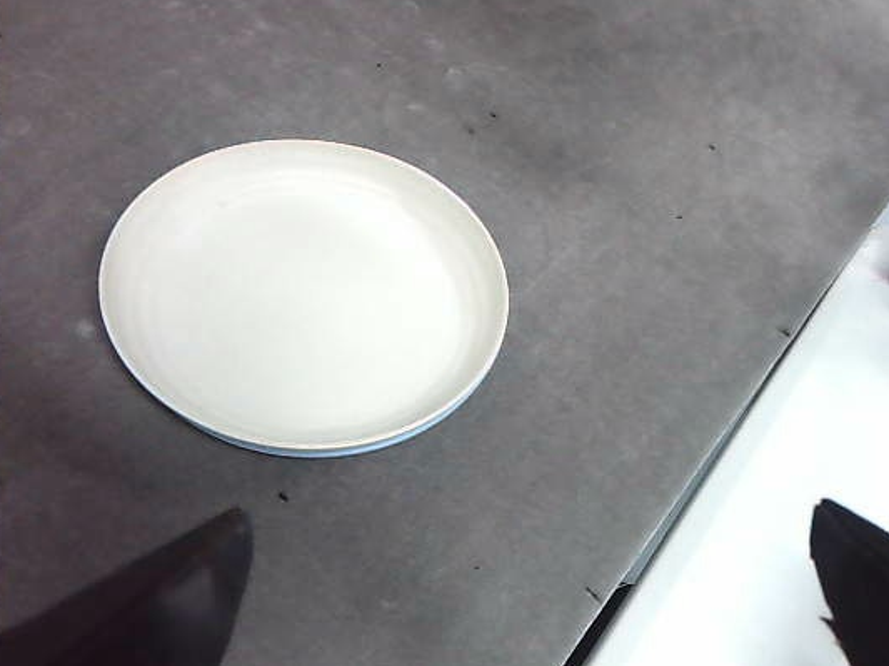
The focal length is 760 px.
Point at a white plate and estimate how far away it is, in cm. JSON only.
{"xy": [306, 292], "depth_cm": 42.1}
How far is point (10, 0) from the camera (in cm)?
48.3
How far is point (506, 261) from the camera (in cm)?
46.9
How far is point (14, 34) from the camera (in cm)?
47.0
